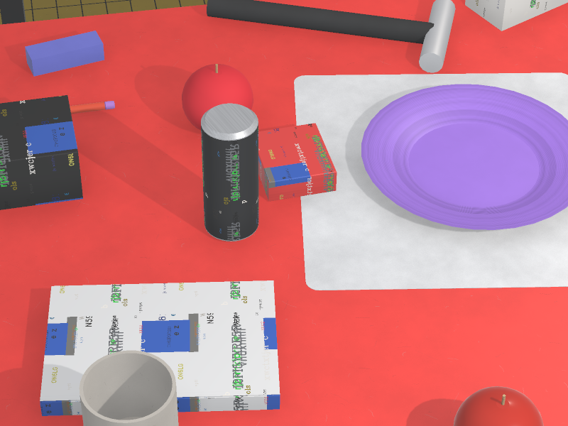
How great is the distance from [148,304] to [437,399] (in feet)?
0.900

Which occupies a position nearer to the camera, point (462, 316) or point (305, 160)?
point (462, 316)

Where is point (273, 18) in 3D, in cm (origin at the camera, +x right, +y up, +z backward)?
(-1.2, 22.1, -170.7)

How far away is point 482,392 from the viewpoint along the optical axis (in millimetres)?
1227

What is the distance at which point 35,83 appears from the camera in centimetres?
163.7

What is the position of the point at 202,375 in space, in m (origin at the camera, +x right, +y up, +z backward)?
(-0.070, -0.141, -1.298)

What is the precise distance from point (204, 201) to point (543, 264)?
329 millimetres

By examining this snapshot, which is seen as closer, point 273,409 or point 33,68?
point 273,409

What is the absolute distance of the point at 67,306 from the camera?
1359 millimetres

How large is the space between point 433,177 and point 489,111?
0.403 feet

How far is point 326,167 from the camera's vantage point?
149.6 cm

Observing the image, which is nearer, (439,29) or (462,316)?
(462,316)

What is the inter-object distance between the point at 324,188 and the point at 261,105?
0.157 meters

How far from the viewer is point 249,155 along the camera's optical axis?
54.50 inches

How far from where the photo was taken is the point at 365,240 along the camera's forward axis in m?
1.454

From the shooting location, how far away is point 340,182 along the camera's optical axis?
4.982ft

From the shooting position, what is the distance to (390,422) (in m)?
1.285
